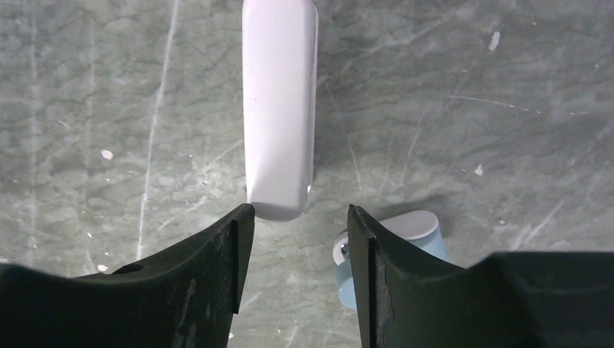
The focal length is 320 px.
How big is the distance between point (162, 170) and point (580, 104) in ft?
0.769

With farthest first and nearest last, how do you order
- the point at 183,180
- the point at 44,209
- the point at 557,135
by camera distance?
1. the point at 44,209
2. the point at 183,180
3. the point at 557,135

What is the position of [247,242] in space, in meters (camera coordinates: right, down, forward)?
(-0.028, 0.030, 0.135)

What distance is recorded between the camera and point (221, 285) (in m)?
0.097

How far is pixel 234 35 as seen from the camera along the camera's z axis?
0.528 ft

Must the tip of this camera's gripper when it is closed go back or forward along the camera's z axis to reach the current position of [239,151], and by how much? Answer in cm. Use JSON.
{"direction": "forward", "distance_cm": 3.6}

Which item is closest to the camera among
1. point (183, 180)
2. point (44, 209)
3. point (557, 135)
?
point (557, 135)

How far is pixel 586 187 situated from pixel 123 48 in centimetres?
26.6

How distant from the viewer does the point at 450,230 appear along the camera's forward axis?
191mm

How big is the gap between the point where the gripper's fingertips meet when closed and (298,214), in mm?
2

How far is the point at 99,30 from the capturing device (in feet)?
0.549

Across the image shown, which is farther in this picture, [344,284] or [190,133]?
[190,133]

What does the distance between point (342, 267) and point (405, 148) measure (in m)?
0.075

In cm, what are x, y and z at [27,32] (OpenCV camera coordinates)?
(-15.7, -7.7, 17.2)

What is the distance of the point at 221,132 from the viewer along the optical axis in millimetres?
182

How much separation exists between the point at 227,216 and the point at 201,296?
2.04 inches

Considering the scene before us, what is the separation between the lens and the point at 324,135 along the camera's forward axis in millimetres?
177

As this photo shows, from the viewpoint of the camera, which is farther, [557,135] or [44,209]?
[44,209]

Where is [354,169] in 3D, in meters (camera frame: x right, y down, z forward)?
(0.024, -0.002, 0.182)

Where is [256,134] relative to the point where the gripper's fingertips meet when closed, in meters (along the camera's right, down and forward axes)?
(-0.019, -0.035, -0.013)

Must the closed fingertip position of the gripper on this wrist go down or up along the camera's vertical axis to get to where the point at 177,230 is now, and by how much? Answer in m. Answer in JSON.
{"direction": "down", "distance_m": 0.020}

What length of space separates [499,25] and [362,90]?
0.070 m

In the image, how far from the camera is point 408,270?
6.8 cm

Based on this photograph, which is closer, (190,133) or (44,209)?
(190,133)

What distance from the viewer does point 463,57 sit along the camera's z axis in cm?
15.4

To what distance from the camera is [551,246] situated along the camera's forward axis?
0.188 metres
